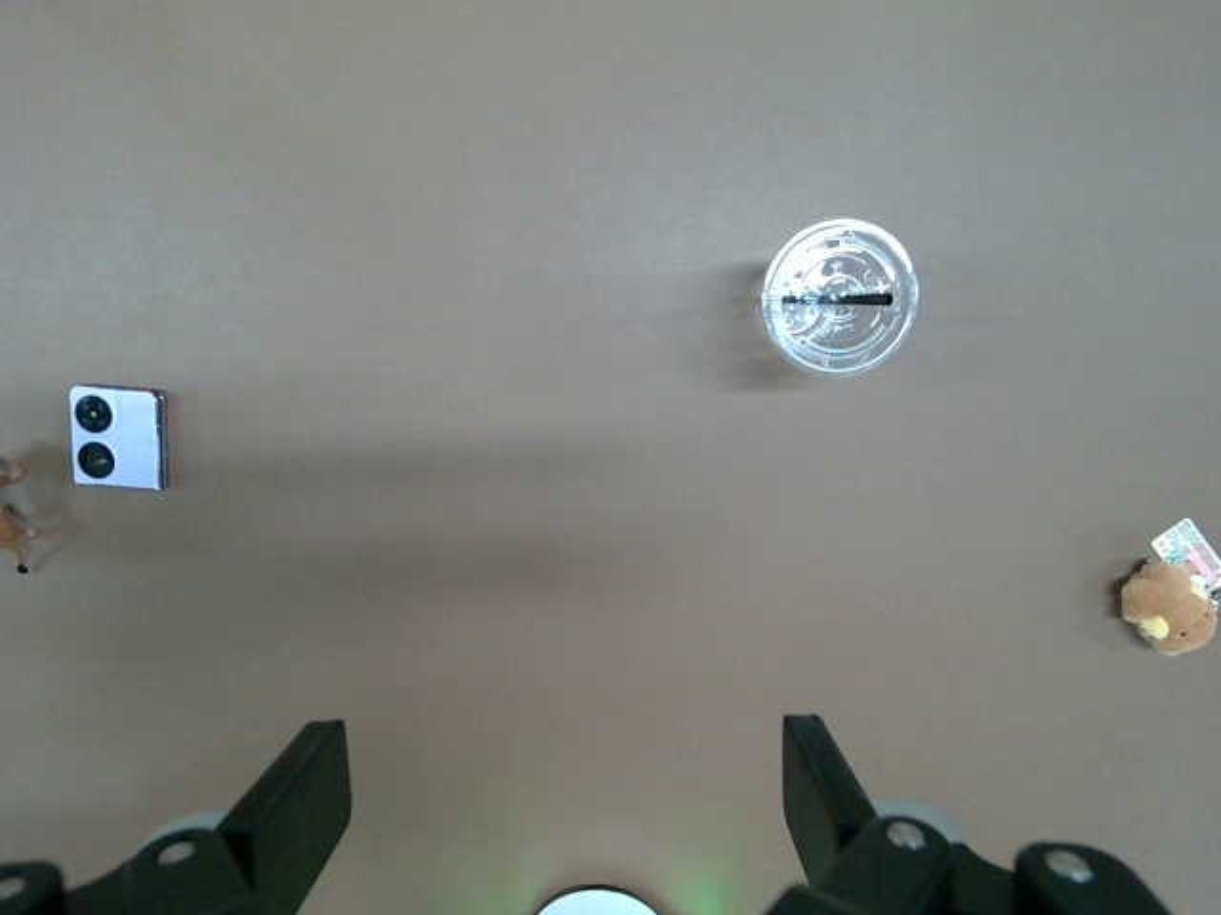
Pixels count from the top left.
A gripper closing on the phone needs an opening of about 0.081 m.
The phone appears at a camera distance of 0.616 m.
The estimated depth of the lion from the camera is 0.629 m.
